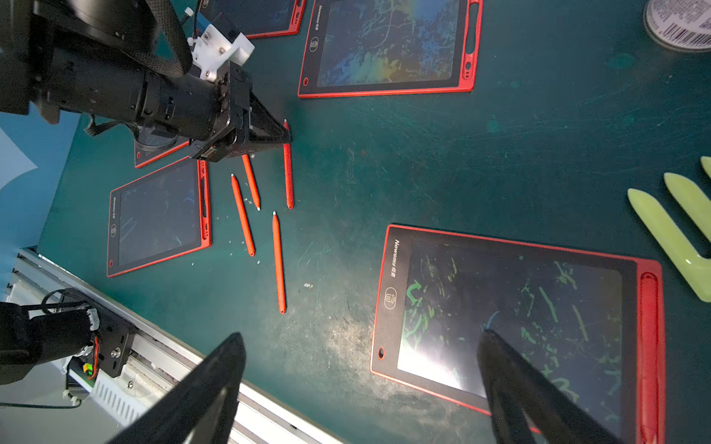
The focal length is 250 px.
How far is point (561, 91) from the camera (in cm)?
24.4
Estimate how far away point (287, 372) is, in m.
0.29
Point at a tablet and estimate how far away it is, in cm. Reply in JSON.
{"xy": [159, 208], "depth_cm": 40.4}
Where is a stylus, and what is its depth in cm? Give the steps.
Pixel: (235, 184)
Endpoints: (232, 174), (252, 256)
Size in the image = √((252 - 232)² + (256 - 174)²) = 84 px
True size ≈ 11.7 cm
Distance = focal length · true size / size in the image = 250 · 11.7 / 84 = 34.8 cm
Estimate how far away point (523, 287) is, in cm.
22.9
